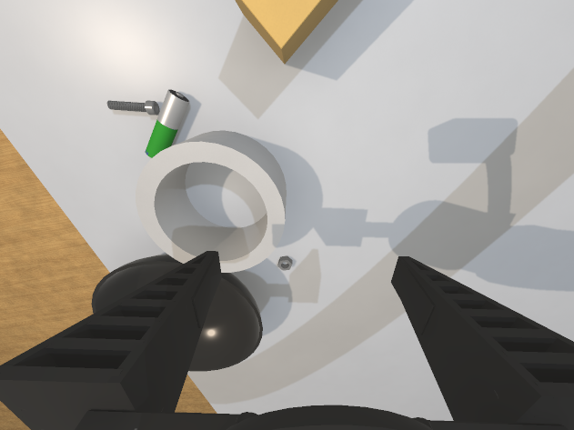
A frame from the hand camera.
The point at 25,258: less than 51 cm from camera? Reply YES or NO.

NO

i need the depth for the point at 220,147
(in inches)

5 in

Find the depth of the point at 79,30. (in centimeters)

14 cm

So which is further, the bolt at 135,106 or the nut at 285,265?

The nut

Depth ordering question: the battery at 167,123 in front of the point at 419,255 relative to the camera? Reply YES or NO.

YES

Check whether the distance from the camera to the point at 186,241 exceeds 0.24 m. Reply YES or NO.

NO

